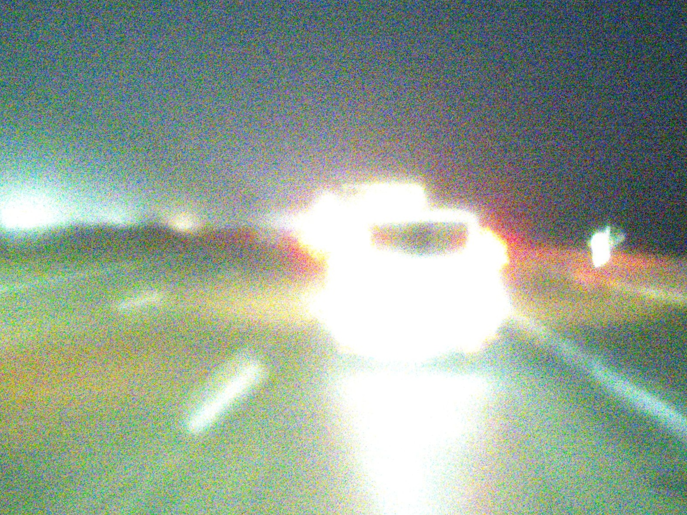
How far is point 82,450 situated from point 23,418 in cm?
154

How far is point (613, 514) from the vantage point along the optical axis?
8.46 m

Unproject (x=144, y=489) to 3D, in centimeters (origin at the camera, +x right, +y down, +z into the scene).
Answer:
(-118, 137, 912)

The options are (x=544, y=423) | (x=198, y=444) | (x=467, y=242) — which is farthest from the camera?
(x=467, y=242)

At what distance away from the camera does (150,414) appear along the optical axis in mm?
12603

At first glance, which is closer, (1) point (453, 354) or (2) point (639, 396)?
(2) point (639, 396)

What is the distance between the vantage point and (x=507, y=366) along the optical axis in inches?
617

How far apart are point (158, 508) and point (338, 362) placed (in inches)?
288

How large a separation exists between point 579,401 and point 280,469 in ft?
15.4

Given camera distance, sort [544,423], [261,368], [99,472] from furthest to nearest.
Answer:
1. [261,368]
2. [544,423]
3. [99,472]

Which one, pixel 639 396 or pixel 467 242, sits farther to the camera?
pixel 467 242

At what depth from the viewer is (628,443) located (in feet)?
35.9

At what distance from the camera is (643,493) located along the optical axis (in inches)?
356

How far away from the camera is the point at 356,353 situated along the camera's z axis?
1575 centimetres

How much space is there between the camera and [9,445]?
10.7 m

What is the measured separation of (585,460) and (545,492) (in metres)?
1.36

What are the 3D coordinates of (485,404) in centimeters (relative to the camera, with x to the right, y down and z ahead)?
(147, 150, 1576)

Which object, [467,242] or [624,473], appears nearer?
[624,473]

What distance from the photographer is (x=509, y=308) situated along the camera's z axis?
52.1 feet

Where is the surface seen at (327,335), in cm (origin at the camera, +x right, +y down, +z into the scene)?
(-17, 80, 1584)

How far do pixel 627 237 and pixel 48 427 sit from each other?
30.2m

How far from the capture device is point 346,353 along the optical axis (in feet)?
52.2

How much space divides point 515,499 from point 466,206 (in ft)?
24.3
